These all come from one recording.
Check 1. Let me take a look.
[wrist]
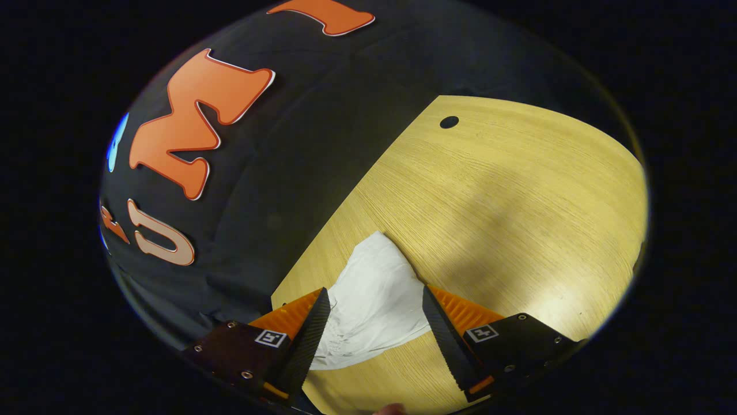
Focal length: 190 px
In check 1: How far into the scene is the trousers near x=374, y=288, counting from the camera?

30.3 cm

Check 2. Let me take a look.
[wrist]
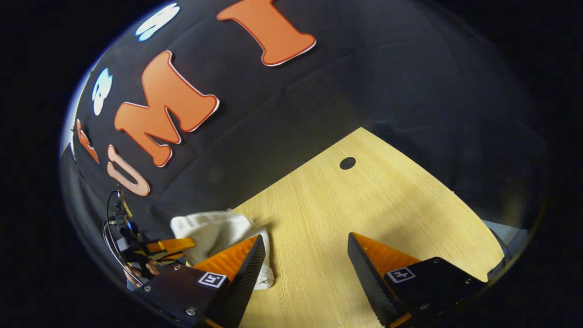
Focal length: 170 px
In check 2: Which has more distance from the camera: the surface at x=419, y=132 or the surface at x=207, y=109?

the surface at x=419, y=132

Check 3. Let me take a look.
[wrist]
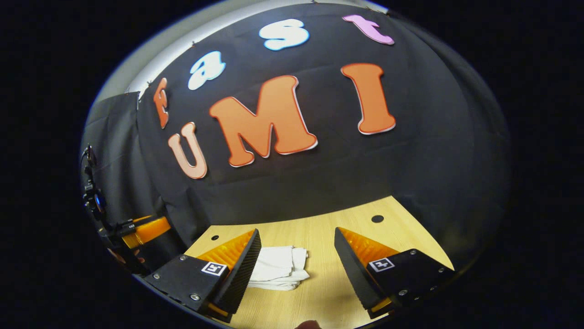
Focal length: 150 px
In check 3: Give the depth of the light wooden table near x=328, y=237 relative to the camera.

50.3 cm

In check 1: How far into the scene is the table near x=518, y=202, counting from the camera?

21.2 cm

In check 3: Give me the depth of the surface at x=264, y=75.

40.4 cm

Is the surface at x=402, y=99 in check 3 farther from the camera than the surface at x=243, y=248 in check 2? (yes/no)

yes

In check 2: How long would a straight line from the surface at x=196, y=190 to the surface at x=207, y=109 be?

37.6 cm

